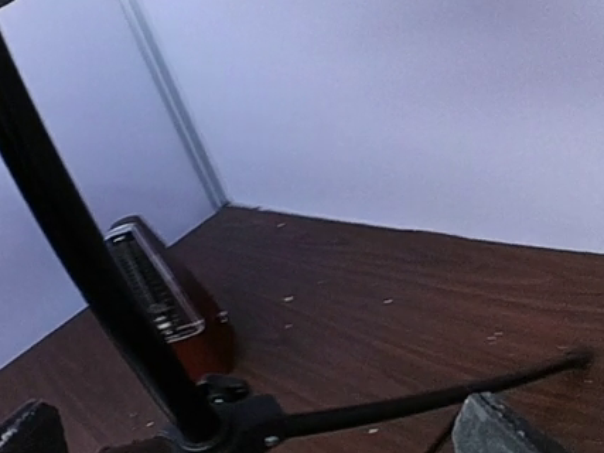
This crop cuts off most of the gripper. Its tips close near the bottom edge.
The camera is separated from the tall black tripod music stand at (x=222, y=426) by 19.1 centimeters.
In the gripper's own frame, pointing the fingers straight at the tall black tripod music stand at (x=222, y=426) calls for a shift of 1.5 centimeters to the left and 9.0 centimeters down.
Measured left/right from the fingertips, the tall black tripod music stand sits 1.5 centimeters to the left.
